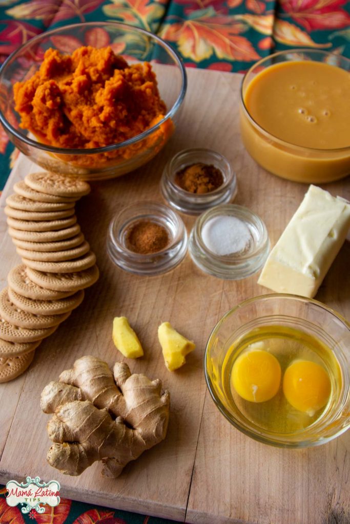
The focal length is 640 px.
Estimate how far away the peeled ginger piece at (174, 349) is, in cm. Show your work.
Edges: (159, 325), (191, 352)
Real size ≈ 3.0 cm
Size in pixels = √((191 - 159)² + (352 - 325)²) = 42 px
Distance = focal length · real size / size in pixels = 640 · 3.0 / 42 = 45.7 cm
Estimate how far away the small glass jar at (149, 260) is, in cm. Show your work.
Edges: (106, 238), (187, 238)
Real size ≈ 6.6 cm
Size in pixels = 187 - 106 = 81 px
Distance = focal length · real size / size in pixels = 640 · 6.6 / 81 = 52.1 cm
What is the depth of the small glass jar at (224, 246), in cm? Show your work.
Edges: (188, 242), (269, 242)
Real size ≈ 6.5 cm
Size in pixels = 269 - 188 = 81 px
Distance = focal length · real size / size in pixels = 640 · 6.5 / 81 = 51.4 cm
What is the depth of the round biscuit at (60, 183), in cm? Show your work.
Edges: (26, 176), (88, 193)
Real size ≈ 5.3 cm
Size in pixels = √((88 - 26)² + (193 - 176)²) = 64 px
Distance = focal length · real size / size in pixels = 640 · 5.3 / 64 = 53.0 cm
